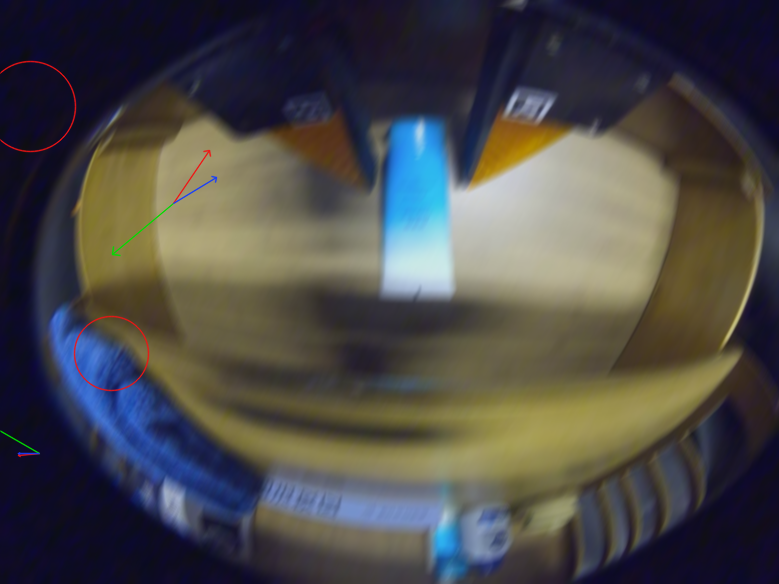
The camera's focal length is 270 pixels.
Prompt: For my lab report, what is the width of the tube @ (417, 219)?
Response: Roughly 3.8 cm.

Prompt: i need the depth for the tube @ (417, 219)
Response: 14.4 cm.

